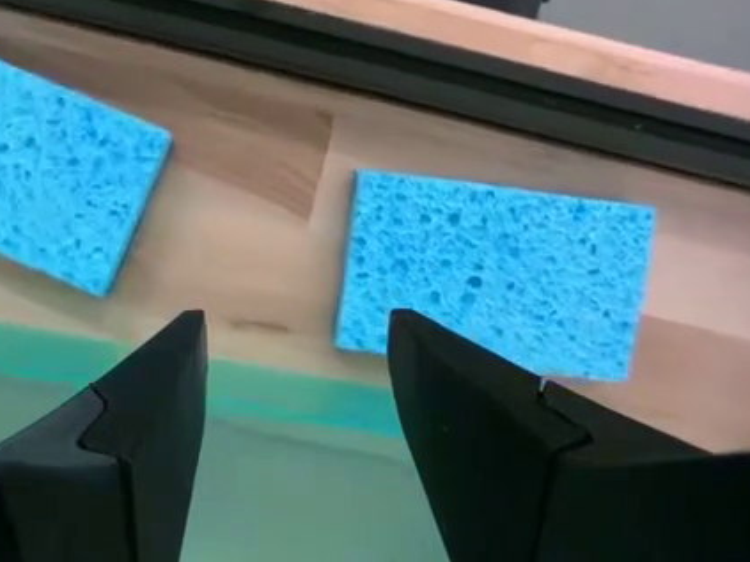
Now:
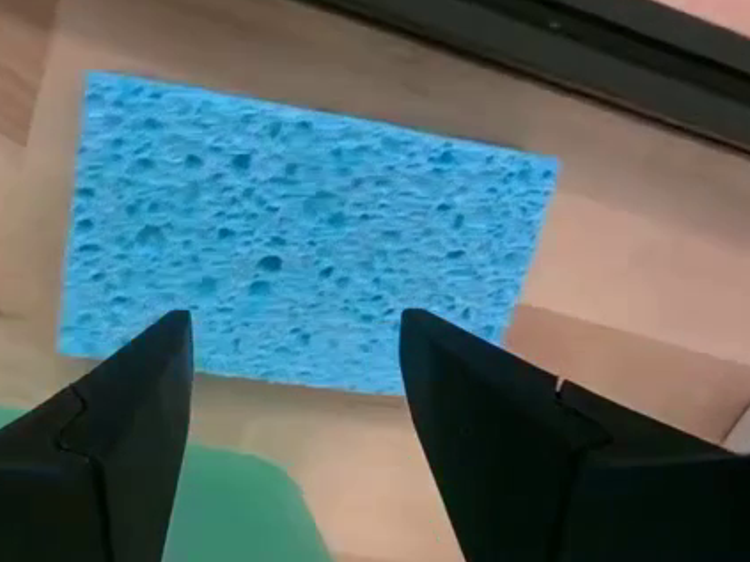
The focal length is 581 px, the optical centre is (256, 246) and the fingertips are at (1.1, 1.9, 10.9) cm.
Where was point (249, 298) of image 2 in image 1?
[461, 305]
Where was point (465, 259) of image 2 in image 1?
[601, 275]
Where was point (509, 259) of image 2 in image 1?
[631, 274]
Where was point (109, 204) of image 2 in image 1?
[374, 247]
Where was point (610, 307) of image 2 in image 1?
[711, 315]
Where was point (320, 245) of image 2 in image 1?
[505, 268]
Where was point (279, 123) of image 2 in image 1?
[475, 192]
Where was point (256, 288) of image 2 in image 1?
[465, 298]
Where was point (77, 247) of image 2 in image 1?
[354, 274]
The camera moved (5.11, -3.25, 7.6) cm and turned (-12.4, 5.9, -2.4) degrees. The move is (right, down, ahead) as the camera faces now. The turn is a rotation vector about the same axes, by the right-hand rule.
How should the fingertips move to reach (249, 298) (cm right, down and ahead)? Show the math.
In image 1: (461, 305)
Lens distortion: small
With the camera's turn undone = (461, 305) rotated by (12.4, -5.9, 2.4) degrees = (396, 186)
Parallax in x = 396 - 249 = 147 px
Pixels from centre = 396 - 256 = 140 px
Depth = (focal length · move right - pixels from centre · move ahead) / parallax = (581 · 5.11 - 140 · 7.6) / 147 = (2968.91 - 1064) / 147 = 1904.91 / 147 = 13.0 cm
Right of the camera = (x - centre x) · depth / focal length = (249 - 256) · 13.0 / 581 = -0.2 cm
Down from the camera = (y - centre y) · depth / focal length = (298 - 246) · 13.0 / 581 = 1.2 cm
Offset = (right, down, depth) - fingertips = (-0.2, 1.2, 13.0) - (1.1, 1.9, 10.9) = (-1.3, -0.7, 2.1) cm
Between the fingers? no
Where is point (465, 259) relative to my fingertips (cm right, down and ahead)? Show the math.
In image 1: (601, 275)
Lens distortion: small
With the camera's turn undone = (601, 275) rotated by (12.4, -5.9, 2.4) degrees = (528, 163)
Parallax in y = 163 - 259 = -96 px
Pixels from centre = 163 - 246 = -83 px
Depth = (focal length · move down - pixels from centre · move ahead) / parallax = (581 · (-3.25) - (-83) · 7.6) / (-96) = (-1888.25 - (-630.8)) / (-96) = -1257.45 / (-96) = 13.1 cm
Right of the camera = (x - centre x) · depth / focal length = (465 - 256) · 13.1 / 581 = 4.7 cm
Down from the camera = (y - centre y) · depth / focal length = (259 - 246) · 13.1 / 581 = 0.3 cm
Offset = (right, down, depth) - fingertips = (4.7, 0.3, 13.1) - (1.1, 1.9, 10.9) = (3.6, -1.6, 2.2) cm
Between the fingers? no
